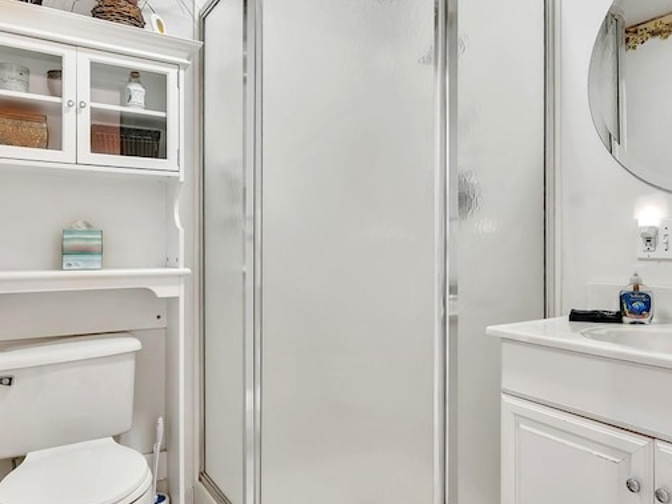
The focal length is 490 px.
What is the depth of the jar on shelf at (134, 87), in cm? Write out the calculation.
Endpoints: (134, 70), (134, 108)
Physical size: about 13.3 cm
Apparent size = 108 - 70 = 38 px
Distance = focal length * physical size / apparent size = 490 * 13.3 / 38 = 171.5 cm
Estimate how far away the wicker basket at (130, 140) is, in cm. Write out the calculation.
Endpoints: (90, 138), (160, 144)
Physical size: about 24.8 cm
Apparent size = sqrt((160 - 90)^2 + (144 - 138)^2) = 70 px
Distance = focal length * physical size / apparent size = 490 * 24.8 / 70 = 173.6 cm
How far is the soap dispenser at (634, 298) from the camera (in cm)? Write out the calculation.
Endpoints: (636, 272), (636, 324)
Physical size: about 14.4 cm
Apparent size = 324 - 272 = 52 px
Distance = focal length * physical size / apparent size = 490 * 14.4 / 52 = 135.7 cm
